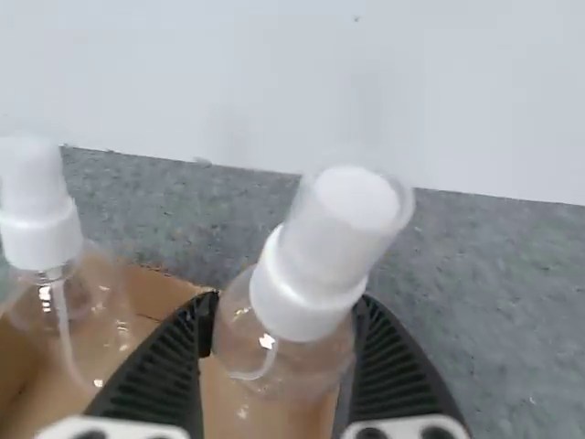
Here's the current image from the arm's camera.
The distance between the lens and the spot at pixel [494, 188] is 436 millimeters.
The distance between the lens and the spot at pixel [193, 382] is 90 millimeters.
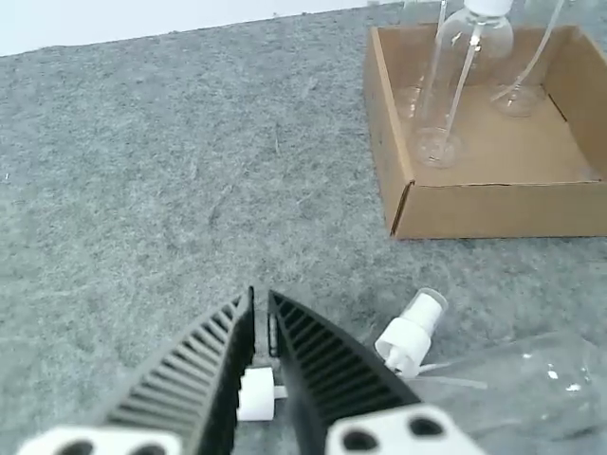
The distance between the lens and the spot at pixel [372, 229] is 308 millimeters.
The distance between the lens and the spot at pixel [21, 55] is 429 millimeters.
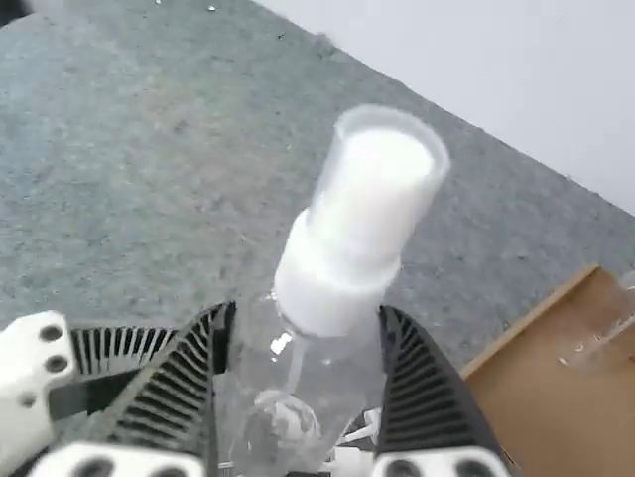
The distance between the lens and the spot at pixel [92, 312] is 387 millimeters.
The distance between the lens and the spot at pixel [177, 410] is 89 millimeters.
